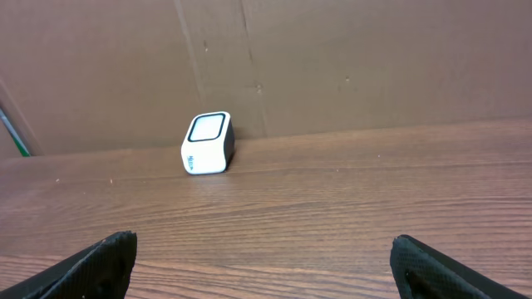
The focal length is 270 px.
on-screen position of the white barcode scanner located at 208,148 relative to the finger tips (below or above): above
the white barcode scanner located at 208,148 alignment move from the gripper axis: left: 0.109 m, down: 0.144 m
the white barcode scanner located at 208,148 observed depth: 0.517 m
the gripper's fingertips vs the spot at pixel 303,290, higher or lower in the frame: higher
